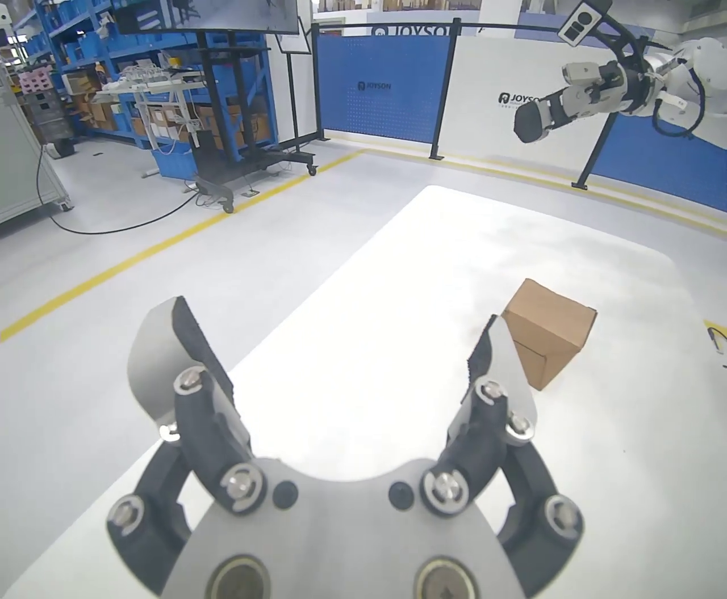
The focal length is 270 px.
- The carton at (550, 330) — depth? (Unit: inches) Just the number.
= 10.8
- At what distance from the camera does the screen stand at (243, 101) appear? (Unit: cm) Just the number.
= 210.1
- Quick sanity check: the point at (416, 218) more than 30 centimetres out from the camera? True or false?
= true
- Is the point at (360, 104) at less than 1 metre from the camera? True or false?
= false
